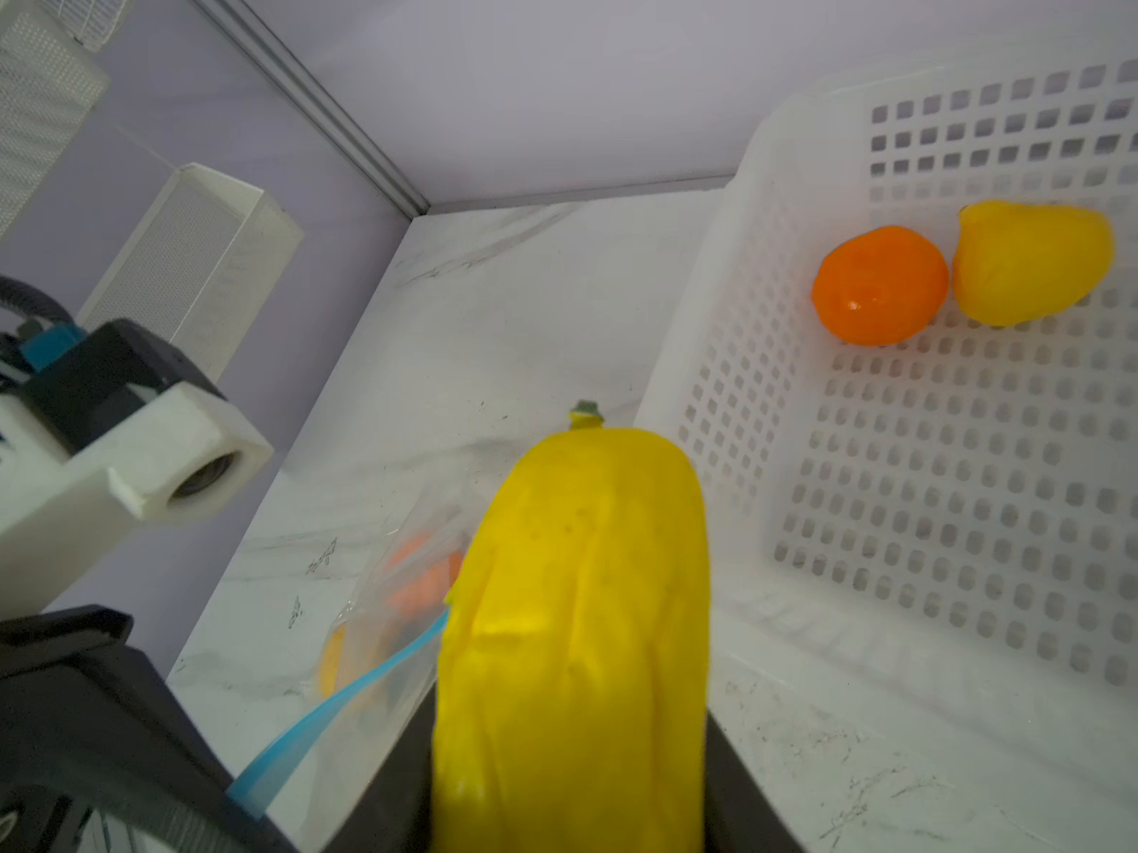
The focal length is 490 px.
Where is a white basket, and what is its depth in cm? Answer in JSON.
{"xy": [984, 499], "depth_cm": 22.9}
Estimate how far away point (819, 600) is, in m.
0.25
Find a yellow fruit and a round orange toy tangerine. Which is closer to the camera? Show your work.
Yellow fruit: at (1036, 253), depth ≈ 21.7 cm
Round orange toy tangerine: at (883, 277), depth ≈ 25.0 cm
Depths: 21.7 < 25.0
Answer: yellow fruit
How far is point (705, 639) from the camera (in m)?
0.07
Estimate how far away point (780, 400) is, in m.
0.28
